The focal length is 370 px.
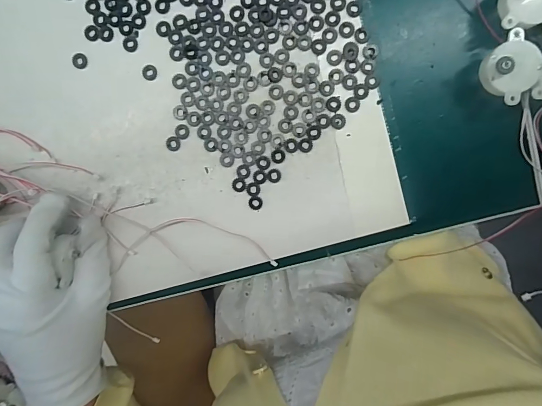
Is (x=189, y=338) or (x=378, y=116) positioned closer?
(x=378, y=116)

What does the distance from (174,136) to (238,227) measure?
0.08 metres

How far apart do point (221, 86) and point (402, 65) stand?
128 mm

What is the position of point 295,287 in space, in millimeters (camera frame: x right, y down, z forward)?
(25, 89, 392)

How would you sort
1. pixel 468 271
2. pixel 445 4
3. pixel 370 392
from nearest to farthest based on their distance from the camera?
1. pixel 370 392
2. pixel 445 4
3. pixel 468 271

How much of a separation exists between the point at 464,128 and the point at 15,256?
1.048 feet

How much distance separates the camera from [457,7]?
260 millimetres

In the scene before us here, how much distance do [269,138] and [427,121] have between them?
11.3 centimetres

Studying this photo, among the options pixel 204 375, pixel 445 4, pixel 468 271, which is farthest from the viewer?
pixel 204 375

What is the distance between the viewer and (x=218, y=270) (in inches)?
11.13

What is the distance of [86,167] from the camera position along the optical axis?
0.27 metres

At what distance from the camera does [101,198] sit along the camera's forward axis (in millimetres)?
274

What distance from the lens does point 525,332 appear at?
344 millimetres

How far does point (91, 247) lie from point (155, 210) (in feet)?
0.17

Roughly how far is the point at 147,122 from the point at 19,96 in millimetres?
98

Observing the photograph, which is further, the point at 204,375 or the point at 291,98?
the point at 204,375

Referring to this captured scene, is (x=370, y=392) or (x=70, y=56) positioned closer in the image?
(x=370, y=392)

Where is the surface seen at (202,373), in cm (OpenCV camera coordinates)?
(-8.2, 20.4, 43.9)

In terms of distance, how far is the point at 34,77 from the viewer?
264mm

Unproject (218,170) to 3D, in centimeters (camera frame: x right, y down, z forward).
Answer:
(-3.9, -2.4, 27.1)

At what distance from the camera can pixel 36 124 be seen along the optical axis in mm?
270

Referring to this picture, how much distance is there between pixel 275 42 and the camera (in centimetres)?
25.9

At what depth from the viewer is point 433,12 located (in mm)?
260
